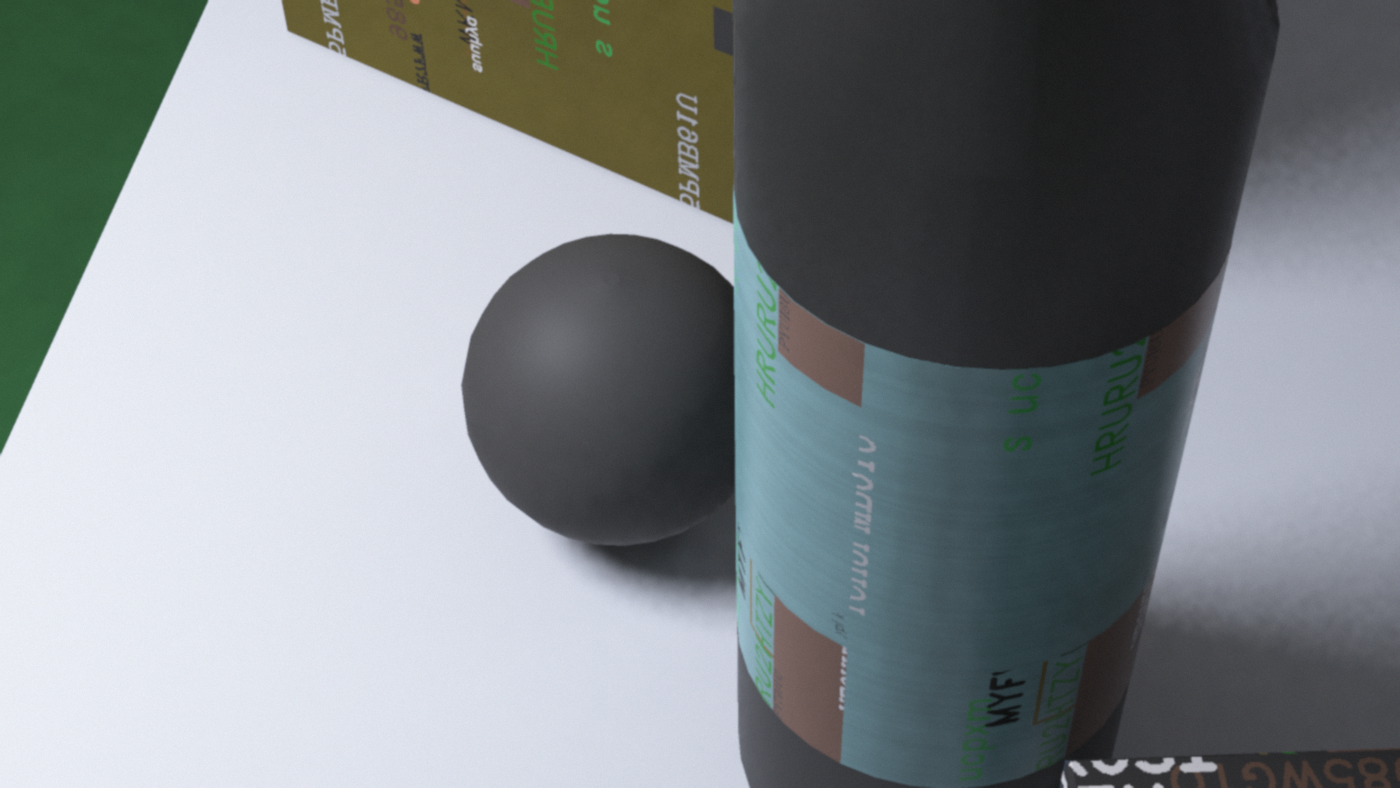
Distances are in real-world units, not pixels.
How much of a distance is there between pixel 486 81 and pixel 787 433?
0.828 ft

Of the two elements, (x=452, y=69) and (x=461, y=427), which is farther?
(x=452, y=69)

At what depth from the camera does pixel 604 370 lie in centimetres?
42.2

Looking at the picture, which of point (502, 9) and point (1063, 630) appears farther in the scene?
point (502, 9)

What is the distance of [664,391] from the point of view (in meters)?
0.423

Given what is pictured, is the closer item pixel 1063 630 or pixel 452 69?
pixel 1063 630

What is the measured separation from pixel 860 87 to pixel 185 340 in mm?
282

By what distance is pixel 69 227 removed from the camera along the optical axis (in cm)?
152.7

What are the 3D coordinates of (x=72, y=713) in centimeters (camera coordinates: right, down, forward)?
(-13.1, 6.7, 44.1)

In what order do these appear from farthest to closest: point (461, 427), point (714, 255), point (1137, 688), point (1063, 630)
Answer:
point (714, 255) → point (461, 427) → point (1137, 688) → point (1063, 630)

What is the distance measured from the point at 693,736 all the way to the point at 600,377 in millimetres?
77

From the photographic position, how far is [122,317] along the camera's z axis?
0.519 m

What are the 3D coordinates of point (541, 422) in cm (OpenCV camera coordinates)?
(-3.2, 0.6, 42.5)

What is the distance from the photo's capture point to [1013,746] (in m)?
0.372

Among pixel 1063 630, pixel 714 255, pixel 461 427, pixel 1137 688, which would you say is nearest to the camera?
pixel 1063 630

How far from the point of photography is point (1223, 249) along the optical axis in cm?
30.6

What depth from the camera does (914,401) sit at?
0.306 meters

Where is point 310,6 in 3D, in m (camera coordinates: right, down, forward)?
(-0.107, -0.106, 0.579)

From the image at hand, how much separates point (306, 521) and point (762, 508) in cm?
15.7

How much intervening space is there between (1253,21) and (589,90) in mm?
275

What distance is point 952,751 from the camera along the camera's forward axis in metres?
0.370

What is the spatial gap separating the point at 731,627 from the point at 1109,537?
5.25 inches

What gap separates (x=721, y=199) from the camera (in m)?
0.533
